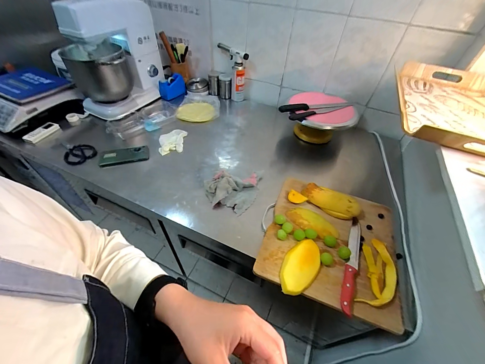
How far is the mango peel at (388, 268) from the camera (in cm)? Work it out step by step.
Edge pixels: (382, 241), (372, 306)
Real span ≈ 16.1 cm
Span in the image = √((382 - 372)² + (306 - 241)²) = 66 px
Focal length ≈ 210 px
Distance = focal length × real span / span in the image = 210 × 16.1 / 66 = 51.2 cm
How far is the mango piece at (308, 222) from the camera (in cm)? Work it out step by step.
Edge pixels: (287, 210), (339, 236)
Real span ≈ 16.7 cm
Span in the image = √((339 - 287)² + (236 - 210)²) = 58 px
Distance = focal length × real span / span in the image = 210 × 16.7 / 58 = 60.5 cm
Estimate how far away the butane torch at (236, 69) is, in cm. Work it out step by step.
Edge pixels: (222, 43), (238, 102)
Real span ≈ 31.1 cm
Span in the image = √((238 - 222)² + (102 - 43)²) = 61 px
Distance = focal length × real span / span in the image = 210 × 31.1 / 61 = 107.1 cm
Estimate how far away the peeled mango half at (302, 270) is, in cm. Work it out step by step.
Edge pixels: (309, 239), (290, 295)
Real span ≈ 14.6 cm
Span in the image = √((309 - 290)² + (295 - 239)²) = 59 px
Distance = focal length × real span / span in the image = 210 × 14.6 / 59 = 52.0 cm
